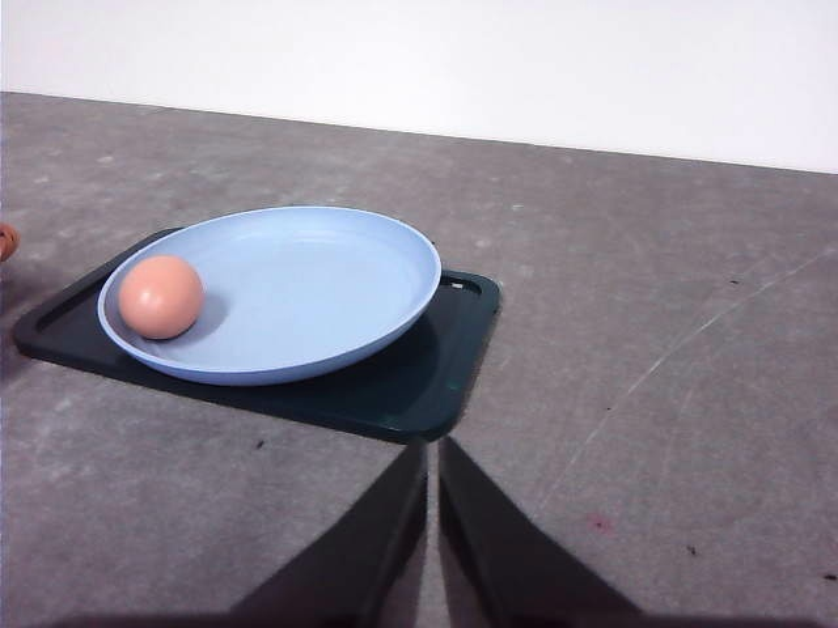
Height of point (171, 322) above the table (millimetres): 27
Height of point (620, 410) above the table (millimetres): 0
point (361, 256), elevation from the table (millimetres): 17
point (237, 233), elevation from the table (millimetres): 22
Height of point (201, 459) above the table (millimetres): 0
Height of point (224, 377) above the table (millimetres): 26
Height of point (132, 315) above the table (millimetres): 32
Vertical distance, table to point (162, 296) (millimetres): 40
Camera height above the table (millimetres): 212
